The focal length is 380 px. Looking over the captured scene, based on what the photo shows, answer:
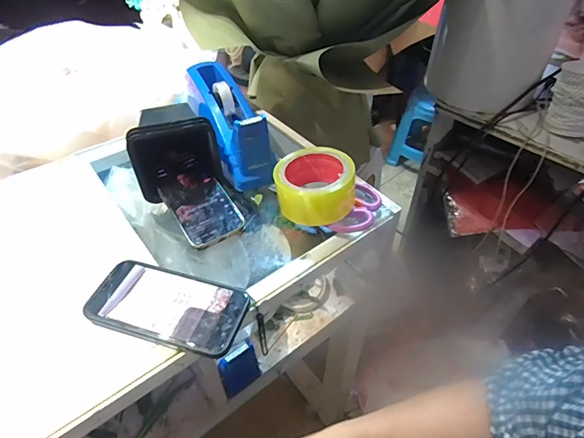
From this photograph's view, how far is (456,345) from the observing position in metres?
0.95

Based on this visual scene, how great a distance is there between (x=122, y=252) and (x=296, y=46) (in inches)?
18.04

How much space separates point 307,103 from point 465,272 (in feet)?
1.79

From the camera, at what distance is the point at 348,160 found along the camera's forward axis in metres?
0.49

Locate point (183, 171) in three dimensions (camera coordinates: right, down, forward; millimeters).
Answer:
(-147, -65, 533)

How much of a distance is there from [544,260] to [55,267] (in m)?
0.98

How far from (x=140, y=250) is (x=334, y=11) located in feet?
1.45

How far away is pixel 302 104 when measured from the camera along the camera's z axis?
0.77m

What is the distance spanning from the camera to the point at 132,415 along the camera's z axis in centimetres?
50.2

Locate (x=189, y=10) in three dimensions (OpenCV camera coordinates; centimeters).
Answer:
(-17.4, -35.8, 66.3)

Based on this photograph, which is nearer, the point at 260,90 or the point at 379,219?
the point at 379,219

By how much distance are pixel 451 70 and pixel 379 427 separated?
765mm

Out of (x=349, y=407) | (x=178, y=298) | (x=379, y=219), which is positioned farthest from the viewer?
(x=349, y=407)

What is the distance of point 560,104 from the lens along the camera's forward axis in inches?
26.66

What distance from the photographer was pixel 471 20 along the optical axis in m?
0.70

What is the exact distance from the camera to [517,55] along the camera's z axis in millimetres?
742

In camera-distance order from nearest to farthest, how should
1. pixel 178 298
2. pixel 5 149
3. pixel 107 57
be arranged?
1. pixel 178 298
2. pixel 5 149
3. pixel 107 57

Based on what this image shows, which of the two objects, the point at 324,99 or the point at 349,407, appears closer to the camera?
the point at 324,99

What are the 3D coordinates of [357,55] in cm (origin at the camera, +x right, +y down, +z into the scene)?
(12.0, -29.7, 68.2)

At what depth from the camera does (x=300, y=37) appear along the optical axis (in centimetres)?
65.8

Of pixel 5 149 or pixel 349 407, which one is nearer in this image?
pixel 5 149

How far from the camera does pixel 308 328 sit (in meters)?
0.58

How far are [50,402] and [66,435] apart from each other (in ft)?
0.14
